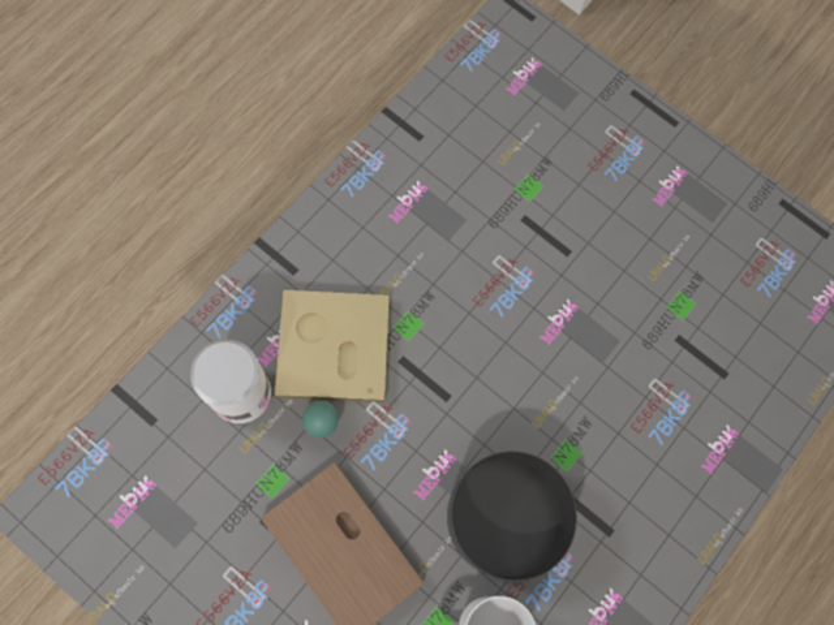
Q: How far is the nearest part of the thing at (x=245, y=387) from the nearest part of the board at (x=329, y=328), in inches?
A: 0.2
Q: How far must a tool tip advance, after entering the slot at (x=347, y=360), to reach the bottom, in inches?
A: 0.4
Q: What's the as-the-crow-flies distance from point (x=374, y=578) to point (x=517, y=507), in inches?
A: 6.8
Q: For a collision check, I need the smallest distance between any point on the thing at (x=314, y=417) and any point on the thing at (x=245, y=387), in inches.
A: 1.6
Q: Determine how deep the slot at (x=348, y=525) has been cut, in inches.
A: 0.5
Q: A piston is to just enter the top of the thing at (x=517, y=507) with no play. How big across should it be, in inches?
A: 5.0
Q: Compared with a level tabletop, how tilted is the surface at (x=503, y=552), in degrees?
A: 0
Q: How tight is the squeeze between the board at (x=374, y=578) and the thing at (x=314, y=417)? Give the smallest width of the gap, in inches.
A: 1.1
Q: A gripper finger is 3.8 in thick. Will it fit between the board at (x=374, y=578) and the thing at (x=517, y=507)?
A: No
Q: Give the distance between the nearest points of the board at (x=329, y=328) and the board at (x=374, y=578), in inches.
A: 2.8
